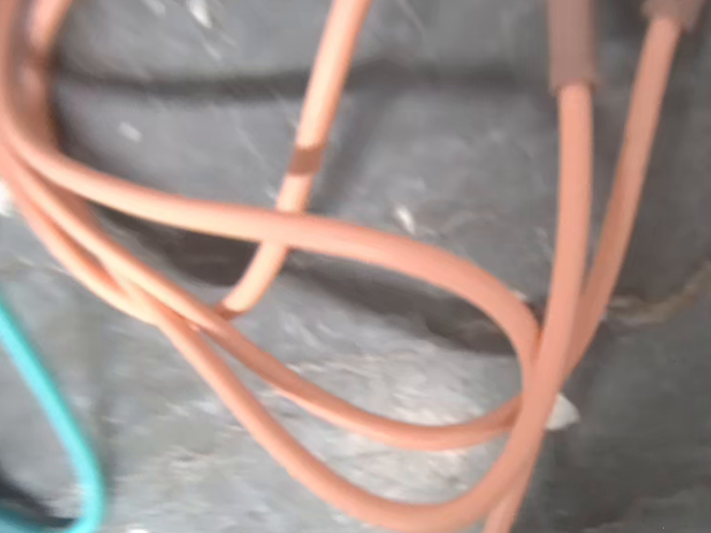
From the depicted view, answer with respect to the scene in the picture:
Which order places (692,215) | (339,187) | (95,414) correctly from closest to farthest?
(692,215) → (339,187) → (95,414)

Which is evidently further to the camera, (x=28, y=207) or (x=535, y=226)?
(x=28, y=207)

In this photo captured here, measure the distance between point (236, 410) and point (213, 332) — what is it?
13mm

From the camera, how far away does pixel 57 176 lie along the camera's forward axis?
0.363 feet

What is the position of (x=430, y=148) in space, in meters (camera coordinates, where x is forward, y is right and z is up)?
(0.094, 0.012, 0.017)

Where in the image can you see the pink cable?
(571, 196)

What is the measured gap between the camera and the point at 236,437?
0.12m

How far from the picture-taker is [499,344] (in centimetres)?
9.5

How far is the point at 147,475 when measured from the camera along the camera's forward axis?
0.13 meters

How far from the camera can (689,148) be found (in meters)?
0.08

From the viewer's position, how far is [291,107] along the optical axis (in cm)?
10.3

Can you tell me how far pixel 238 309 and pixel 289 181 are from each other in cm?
2.4

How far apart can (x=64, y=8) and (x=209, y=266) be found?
4.5 centimetres

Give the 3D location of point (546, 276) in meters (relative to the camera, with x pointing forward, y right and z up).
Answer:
(0.089, 0.030, -0.001)

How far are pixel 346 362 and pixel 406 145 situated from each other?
3.7 centimetres

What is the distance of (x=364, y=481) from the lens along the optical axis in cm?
11.1

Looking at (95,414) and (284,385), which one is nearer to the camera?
(284,385)

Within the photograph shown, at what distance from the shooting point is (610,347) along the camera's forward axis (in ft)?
0.28
